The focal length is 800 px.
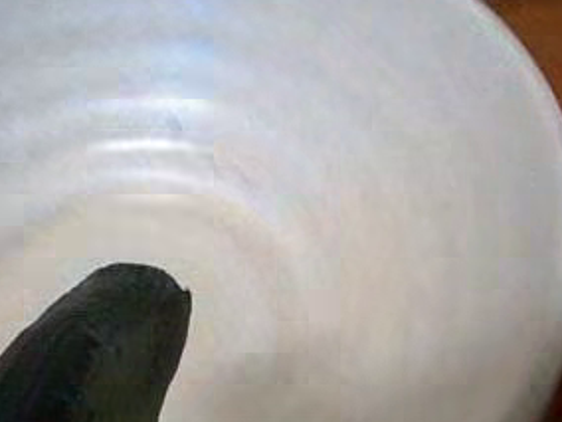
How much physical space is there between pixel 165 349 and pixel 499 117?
2.98 inches

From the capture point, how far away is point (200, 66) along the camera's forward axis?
188 mm

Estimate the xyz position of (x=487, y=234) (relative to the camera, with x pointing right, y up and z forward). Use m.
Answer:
(0.036, -0.004, 0.135)

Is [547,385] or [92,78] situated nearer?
[547,385]

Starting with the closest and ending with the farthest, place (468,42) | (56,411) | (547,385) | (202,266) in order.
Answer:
(56,411) < (547,385) < (468,42) < (202,266)

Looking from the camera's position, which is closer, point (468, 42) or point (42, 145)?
point (468, 42)

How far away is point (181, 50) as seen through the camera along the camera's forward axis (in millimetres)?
188

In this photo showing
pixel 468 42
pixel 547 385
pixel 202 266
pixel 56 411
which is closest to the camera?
pixel 56 411

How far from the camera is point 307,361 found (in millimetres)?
158

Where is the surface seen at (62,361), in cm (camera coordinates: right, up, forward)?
(-2.0, -1.4, 7.6)

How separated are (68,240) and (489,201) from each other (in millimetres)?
96

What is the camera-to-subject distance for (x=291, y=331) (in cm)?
16.4

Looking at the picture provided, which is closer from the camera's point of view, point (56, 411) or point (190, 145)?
point (56, 411)

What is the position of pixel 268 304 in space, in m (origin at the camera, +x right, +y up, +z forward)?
(-0.003, -0.020, 0.169)

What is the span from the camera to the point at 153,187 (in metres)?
0.187

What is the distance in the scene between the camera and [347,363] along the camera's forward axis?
0.500ft

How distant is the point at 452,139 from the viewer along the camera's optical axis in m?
0.150

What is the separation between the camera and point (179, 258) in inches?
6.99

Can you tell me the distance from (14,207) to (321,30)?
3.15 inches

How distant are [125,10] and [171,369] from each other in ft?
0.360

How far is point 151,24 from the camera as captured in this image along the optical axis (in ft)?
0.614

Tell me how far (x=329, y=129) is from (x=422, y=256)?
40mm

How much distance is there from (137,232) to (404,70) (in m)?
0.070
